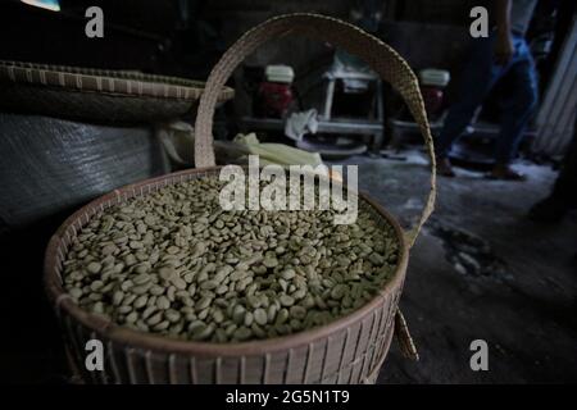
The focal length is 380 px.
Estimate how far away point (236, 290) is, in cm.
40.7
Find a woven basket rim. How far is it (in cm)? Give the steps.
Location: (205, 346)
Opposite edges: (46, 285), (393, 292)
Apparent span = sqrt((393 - 46)^2 + (292 - 285)^2) = 347 px
Actual span ≈ 28.9 cm
Distance from the camera = focal length * actual span / apparent span = 380 * 28.9 / 347 = 31.6 cm
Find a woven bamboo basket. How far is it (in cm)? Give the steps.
Location: (268, 356)
Opposite edges: (160, 379), (403, 60)
Apparent span = sqrt((403 - 160)^2 + (379 - 60)^2) = 401 px
Actual span ≈ 35.5 cm
Distance from the camera = focal length * actual span / apparent span = 380 * 35.5 / 401 = 33.6 cm
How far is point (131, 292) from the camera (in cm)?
38.2
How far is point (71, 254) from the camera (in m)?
0.43
